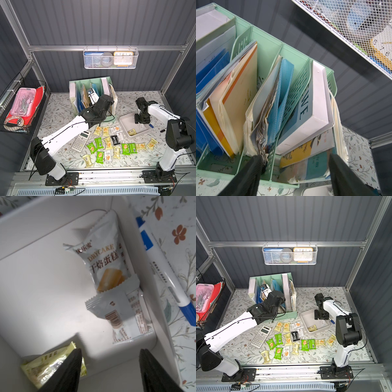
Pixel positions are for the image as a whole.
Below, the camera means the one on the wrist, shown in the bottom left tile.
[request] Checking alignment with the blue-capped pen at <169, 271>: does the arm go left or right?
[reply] Confirmed: right.
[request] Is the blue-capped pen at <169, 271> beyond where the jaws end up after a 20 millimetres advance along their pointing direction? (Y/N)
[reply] Y
